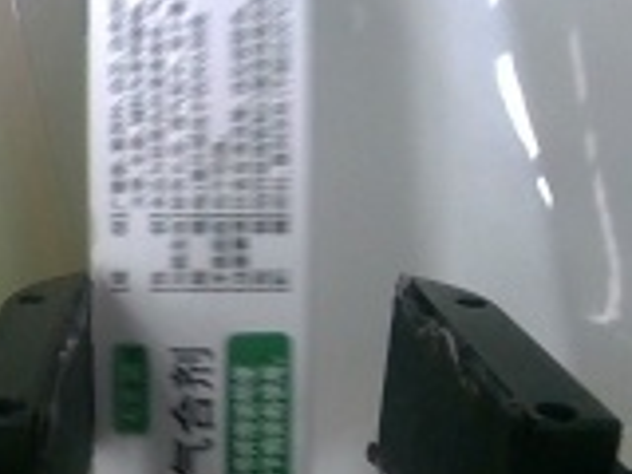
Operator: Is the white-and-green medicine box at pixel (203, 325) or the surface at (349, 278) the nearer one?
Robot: The white-and-green medicine box at pixel (203, 325), it seems.
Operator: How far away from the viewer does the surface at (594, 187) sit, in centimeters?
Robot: Its depth is about 21.1 centimeters.
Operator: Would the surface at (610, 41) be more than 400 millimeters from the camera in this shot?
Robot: No.
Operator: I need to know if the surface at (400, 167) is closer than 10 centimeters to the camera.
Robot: No.
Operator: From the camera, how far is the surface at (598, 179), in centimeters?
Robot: Close to 21.1 centimeters.
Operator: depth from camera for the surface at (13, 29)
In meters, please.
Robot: 0.197 meters, roughly.
